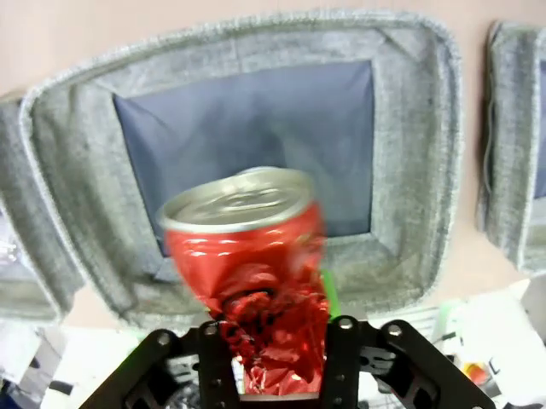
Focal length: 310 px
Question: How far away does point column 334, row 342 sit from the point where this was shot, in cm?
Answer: It's 9.5 cm away.

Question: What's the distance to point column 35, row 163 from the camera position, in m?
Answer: Point column 35, row 163 sits about 0.168 m away.

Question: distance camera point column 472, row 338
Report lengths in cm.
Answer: 47.0 cm, roughly.

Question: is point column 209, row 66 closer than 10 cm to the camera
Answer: no

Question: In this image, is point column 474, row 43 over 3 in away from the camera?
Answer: yes

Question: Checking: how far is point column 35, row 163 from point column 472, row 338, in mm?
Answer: Somewhere around 676 mm.

